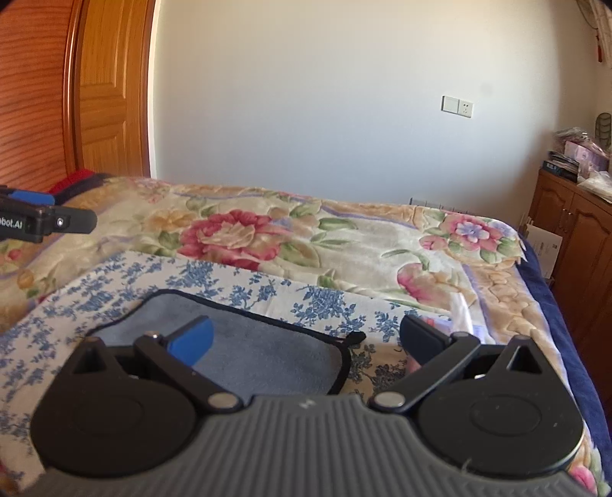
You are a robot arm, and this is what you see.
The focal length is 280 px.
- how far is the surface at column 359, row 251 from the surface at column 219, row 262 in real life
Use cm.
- About 29.9 centimetres
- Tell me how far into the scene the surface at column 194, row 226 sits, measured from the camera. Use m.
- About 0.688 metres
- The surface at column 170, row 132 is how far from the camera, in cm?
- About 166.0 centimetres
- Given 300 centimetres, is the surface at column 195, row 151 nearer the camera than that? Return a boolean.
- True
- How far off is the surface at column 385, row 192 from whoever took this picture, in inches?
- About 60.1 inches
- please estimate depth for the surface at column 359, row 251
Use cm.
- About 61.8 centimetres
